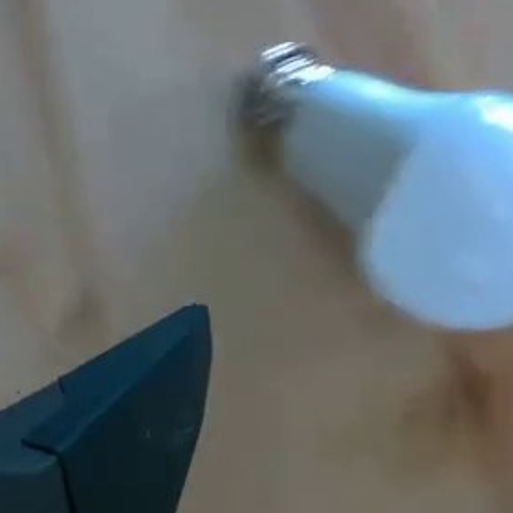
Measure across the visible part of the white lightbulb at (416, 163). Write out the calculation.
Actual span ~ 5.0 cm
Edges: (384, 298), (434, 90)
Span in the image = sqrt((434 - 384)**2 + (298 - 90)**2) = 214 px
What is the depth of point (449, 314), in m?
0.132
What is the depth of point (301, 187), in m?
0.180
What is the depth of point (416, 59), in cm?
19.5
